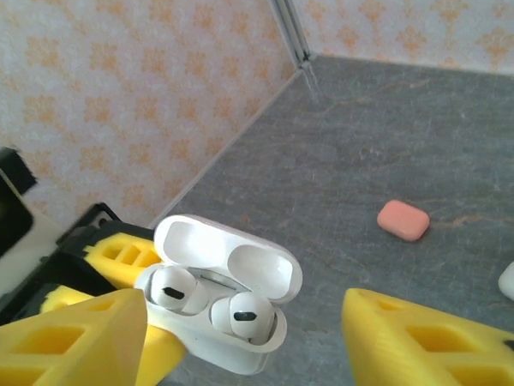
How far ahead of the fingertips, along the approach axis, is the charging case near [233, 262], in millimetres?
Along the gripper's pointing direction, the charging case near [233, 262] lies ahead of the fingertips by 33 mm.
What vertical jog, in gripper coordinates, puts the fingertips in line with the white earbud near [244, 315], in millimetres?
For the arm to point straight at the white earbud near [244, 315], its up/down shift in the end effector's frame is 20 mm down.
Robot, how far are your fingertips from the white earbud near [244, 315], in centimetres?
The white earbud near [244, 315] sits 2.5 cm from the gripper's fingertips.
